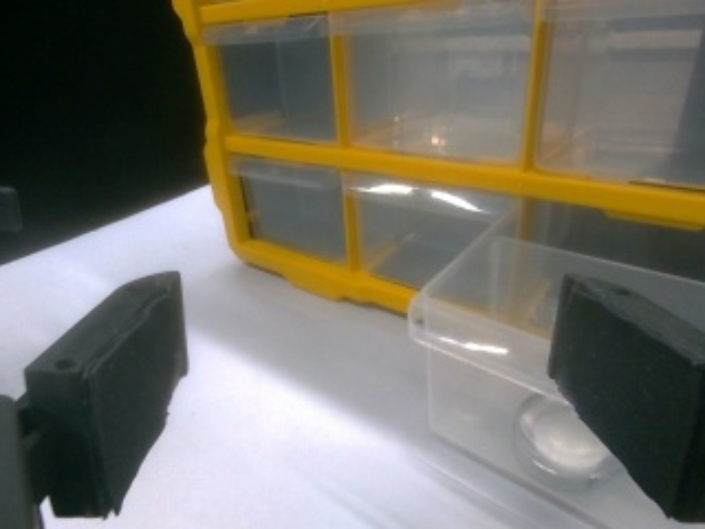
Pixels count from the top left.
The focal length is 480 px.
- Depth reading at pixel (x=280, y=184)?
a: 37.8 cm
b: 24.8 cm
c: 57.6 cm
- a
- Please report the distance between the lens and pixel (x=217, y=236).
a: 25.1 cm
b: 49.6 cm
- b
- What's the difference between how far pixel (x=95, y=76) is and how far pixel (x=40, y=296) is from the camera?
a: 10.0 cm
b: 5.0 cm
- a
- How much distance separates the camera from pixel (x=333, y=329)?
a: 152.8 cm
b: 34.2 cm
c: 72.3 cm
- b
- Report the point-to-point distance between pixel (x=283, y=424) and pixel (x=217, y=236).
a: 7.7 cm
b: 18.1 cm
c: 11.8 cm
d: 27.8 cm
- d
